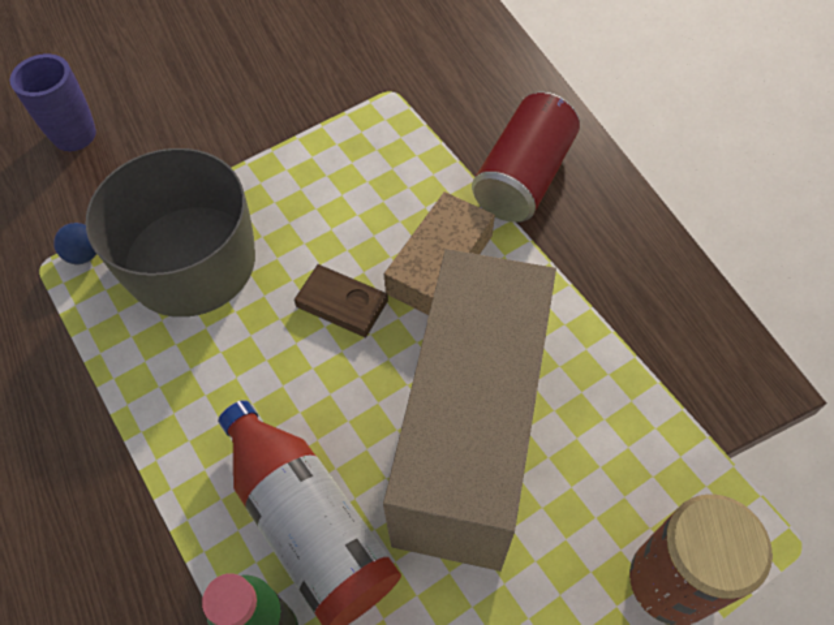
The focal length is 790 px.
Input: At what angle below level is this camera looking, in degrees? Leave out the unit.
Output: 60
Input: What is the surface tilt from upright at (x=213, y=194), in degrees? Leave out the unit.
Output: 6
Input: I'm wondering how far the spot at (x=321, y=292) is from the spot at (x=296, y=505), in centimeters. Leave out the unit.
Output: 22.0
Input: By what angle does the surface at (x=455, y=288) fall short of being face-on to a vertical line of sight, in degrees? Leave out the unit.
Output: 0
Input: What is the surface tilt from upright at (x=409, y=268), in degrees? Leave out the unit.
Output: 90
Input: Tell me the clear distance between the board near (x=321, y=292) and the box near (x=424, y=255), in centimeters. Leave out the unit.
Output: 0.5
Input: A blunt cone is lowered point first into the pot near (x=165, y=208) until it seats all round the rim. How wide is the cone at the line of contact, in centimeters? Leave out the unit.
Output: 13.4
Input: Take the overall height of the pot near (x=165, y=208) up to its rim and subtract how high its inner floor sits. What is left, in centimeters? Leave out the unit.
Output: 7.9
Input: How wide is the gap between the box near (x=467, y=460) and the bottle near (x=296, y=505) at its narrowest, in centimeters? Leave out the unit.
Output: 0.9
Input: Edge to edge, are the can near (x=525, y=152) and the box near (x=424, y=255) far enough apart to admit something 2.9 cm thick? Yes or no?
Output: No.
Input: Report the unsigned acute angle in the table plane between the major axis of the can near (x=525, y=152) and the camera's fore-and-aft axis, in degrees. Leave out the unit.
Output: 29
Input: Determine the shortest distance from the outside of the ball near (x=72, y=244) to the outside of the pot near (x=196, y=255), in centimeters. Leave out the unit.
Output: 2.1
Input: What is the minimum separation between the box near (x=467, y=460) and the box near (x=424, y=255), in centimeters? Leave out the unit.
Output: 0.8
